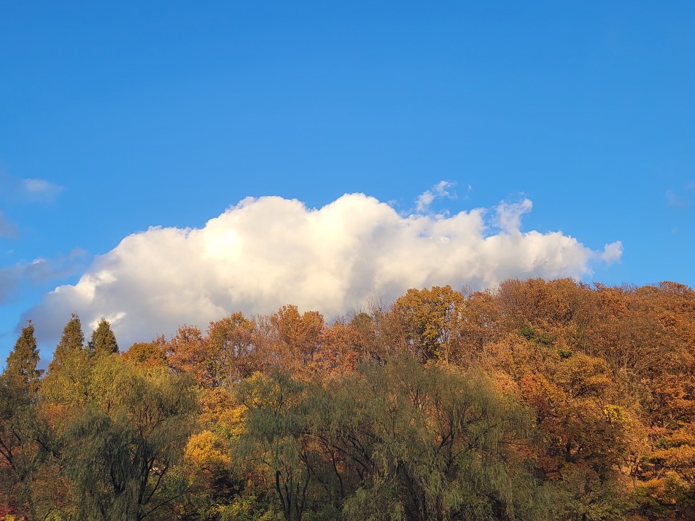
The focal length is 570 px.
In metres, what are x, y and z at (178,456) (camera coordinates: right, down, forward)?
(-7.62, 8.83, 25.67)

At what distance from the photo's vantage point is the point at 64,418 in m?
31.5

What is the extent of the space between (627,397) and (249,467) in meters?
22.4

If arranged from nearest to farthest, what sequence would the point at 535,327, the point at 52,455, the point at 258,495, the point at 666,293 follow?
the point at 52,455 < the point at 258,495 < the point at 535,327 < the point at 666,293

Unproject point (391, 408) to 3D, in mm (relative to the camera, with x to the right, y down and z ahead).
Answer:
(1781, 6028, 23549)

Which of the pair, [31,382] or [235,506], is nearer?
[235,506]

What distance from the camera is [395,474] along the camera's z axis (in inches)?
894

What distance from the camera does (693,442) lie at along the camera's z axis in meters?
33.4

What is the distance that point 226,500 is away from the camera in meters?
34.2

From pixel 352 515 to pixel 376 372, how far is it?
581 centimetres

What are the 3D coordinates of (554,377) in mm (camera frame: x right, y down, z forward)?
(11722, 6689, 33302)

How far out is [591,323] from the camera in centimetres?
4463

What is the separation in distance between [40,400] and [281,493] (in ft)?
57.1

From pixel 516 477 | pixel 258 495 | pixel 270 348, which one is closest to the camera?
pixel 516 477

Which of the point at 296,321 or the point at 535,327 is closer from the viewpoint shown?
the point at 535,327

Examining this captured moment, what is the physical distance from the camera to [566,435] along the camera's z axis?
31263mm

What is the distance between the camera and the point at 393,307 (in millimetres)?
51235

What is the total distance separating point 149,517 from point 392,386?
15.2 m

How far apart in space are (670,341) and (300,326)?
29.7 metres

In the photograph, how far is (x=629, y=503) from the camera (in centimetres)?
2859

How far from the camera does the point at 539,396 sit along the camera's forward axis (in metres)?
32.5

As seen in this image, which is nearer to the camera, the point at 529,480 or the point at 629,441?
the point at 529,480

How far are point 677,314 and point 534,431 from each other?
2806 centimetres
